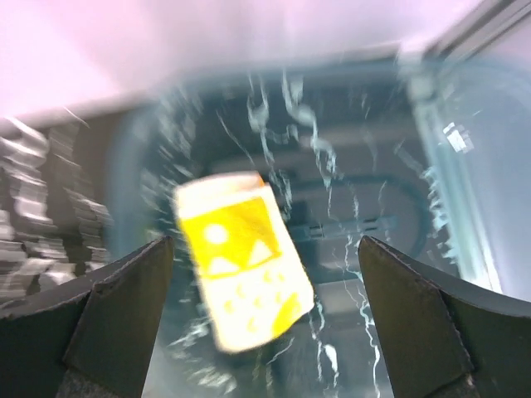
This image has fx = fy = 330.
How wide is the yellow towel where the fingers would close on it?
8.2 centimeters.
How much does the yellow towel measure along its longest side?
13.3 centimeters.
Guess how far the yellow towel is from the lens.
24.7 centimeters.
